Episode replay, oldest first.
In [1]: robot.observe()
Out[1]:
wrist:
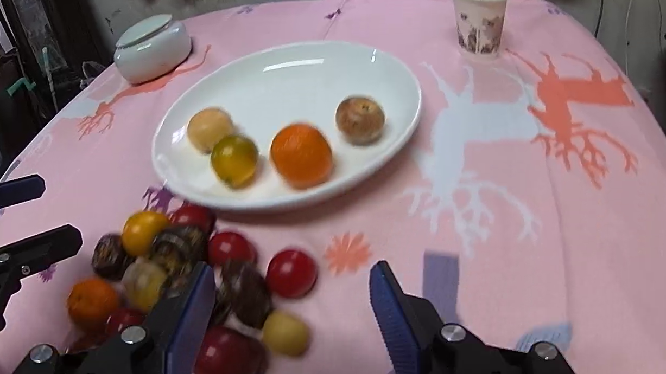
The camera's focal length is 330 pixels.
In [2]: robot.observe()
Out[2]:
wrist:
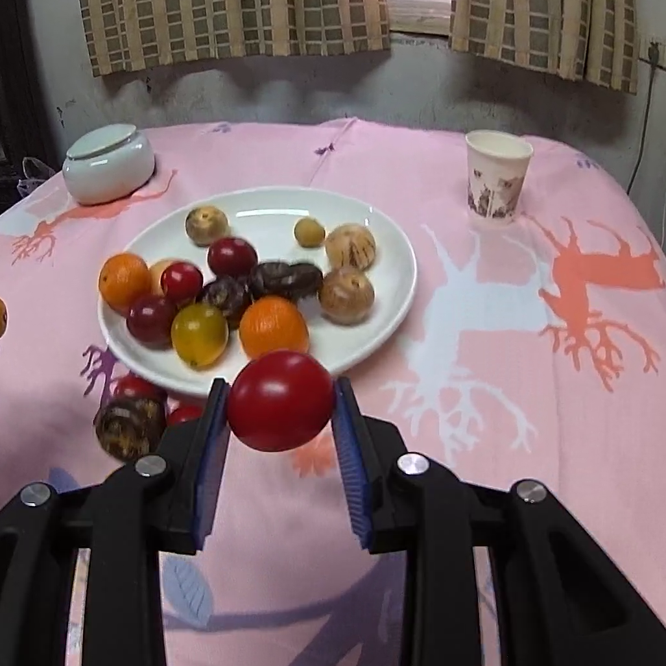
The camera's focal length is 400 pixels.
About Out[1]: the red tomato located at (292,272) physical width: 0.030 meters
